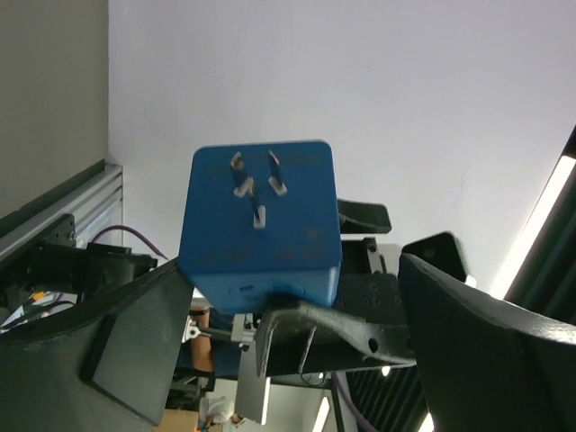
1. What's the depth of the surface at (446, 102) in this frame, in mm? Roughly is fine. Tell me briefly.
Looks like 691 millimetres.
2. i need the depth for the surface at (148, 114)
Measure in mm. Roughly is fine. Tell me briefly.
690 millimetres from the camera.
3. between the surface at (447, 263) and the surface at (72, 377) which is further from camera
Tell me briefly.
Farther: the surface at (447, 263)
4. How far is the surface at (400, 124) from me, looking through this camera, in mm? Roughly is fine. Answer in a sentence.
The surface at (400, 124) sits about 708 millimetres away.
